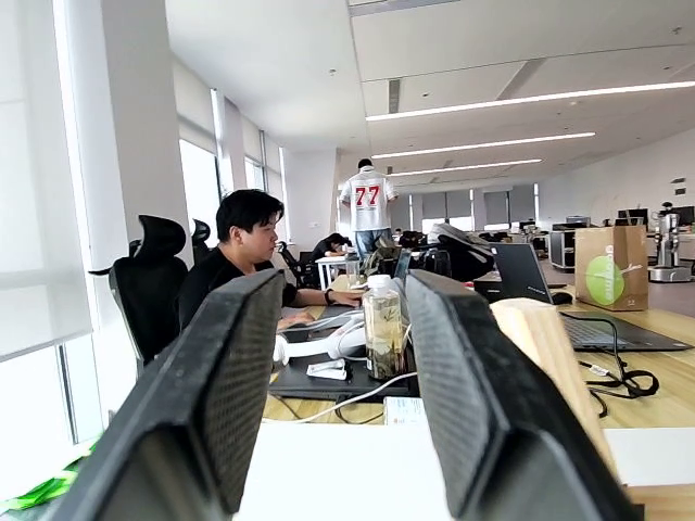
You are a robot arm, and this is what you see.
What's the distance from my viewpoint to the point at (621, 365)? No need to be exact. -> 62 cm
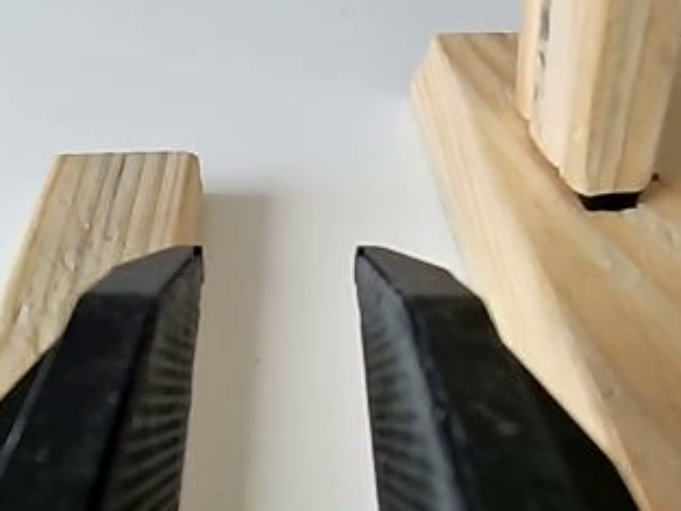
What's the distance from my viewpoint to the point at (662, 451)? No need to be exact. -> 13 cm
